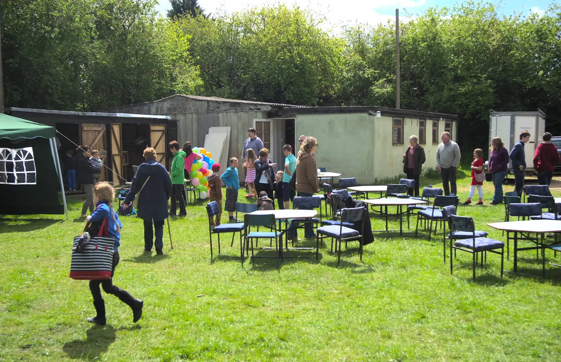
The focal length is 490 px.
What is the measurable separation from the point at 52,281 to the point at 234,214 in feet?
18.9

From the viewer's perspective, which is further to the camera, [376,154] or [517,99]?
[517,99]

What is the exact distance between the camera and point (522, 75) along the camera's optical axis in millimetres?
27766

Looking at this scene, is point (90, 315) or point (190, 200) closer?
point (90, 315)

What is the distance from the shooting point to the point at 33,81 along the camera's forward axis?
68.4 ft

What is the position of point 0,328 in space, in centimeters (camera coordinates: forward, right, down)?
(464, -265, 140)

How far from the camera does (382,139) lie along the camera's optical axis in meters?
17.2

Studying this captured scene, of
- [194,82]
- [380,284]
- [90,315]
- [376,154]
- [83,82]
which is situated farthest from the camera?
[194,82]

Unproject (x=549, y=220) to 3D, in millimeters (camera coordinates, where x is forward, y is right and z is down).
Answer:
(6691, 3671, 540)

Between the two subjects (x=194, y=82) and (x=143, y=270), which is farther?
(x=194, y=82)

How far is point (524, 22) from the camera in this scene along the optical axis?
28.6 meters

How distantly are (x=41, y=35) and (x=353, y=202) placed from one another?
56.5 feet

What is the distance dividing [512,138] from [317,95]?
20.1 m

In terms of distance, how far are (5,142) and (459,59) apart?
25.9 m

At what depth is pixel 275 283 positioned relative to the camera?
6.16 metres

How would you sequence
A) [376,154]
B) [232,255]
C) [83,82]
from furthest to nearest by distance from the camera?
[83,82] > [376,154] > [232,255]

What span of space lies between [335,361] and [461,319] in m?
1.57

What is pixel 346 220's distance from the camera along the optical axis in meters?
7.04

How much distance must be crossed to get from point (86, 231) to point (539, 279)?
206 inches

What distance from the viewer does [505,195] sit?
8516mm

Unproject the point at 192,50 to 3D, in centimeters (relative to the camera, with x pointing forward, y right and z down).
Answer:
(3797, -682, -1008)

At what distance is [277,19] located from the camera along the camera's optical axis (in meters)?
35.8

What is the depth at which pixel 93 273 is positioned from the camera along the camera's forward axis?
4512 mm
